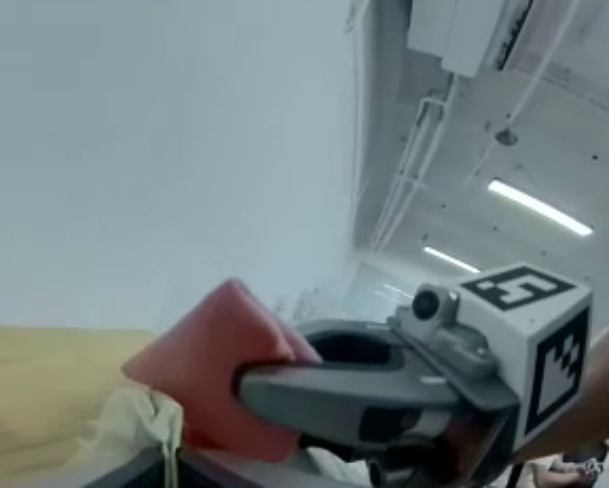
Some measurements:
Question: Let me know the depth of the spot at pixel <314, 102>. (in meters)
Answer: Around 1.19 m

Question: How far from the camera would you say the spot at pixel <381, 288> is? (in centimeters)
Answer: Around 510 cm

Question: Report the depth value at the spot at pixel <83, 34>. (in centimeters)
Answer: Around 28 cm

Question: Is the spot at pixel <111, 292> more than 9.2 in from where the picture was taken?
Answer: Yes

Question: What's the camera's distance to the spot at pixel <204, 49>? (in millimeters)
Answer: Around 507 mm

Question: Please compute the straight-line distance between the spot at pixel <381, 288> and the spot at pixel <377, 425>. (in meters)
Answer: Around 5.12 m

